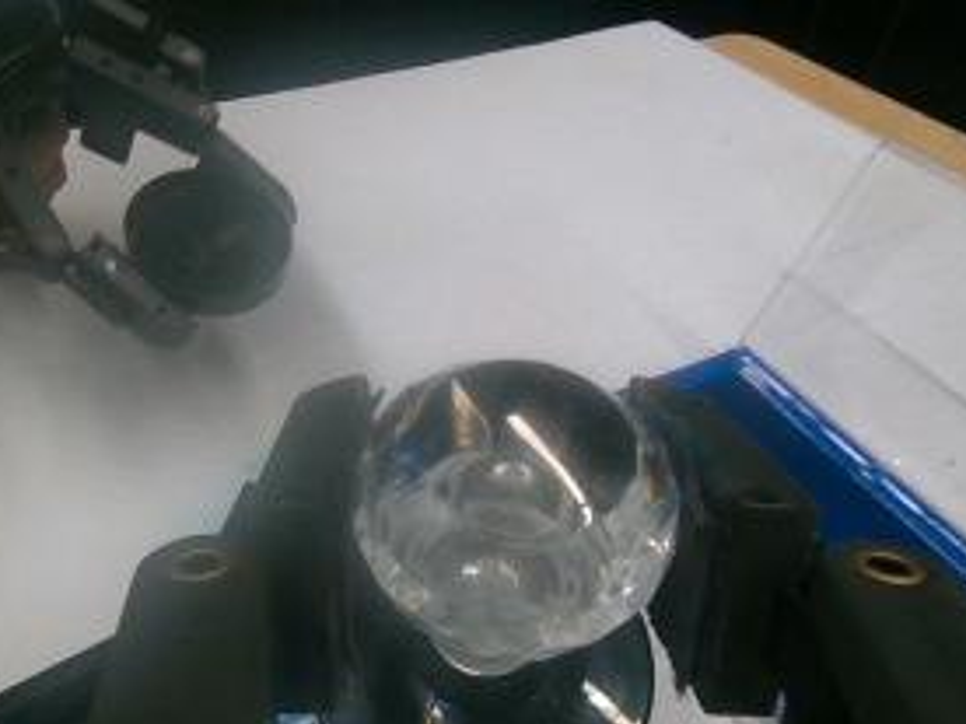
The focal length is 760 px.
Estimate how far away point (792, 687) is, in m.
0.075
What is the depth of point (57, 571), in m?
0.230
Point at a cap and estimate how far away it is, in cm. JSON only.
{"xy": [211, 239], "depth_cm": 24.3}
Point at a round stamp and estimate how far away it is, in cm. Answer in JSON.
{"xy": [519, 578], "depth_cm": 7.9}
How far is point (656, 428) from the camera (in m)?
0.095
